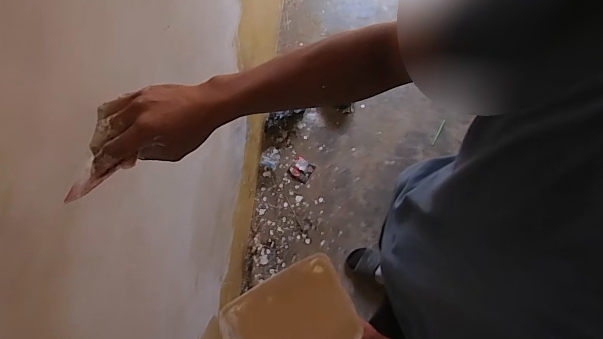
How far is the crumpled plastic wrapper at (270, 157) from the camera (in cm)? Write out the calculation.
Endpoints: (273, 147), (273, 170)
Real size ≈ 9.7 cm
Apparent size = 170 - 147 = 23 px
Focal length ≈ 360 px
Depth = focal length × real size / apparent size = 360 × 9.7 / 23 = 151.8 cm
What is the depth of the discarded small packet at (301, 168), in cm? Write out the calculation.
Endpoints: (291, 164), (310, 176)
Real size ≈ 9.4 cm
Apparent size = √((310 - 291)² + (176 - 164)²) = 22 px
Depth = focal length × real size / apparent size = 360 × 9.4 / 22 = 153.8 cm
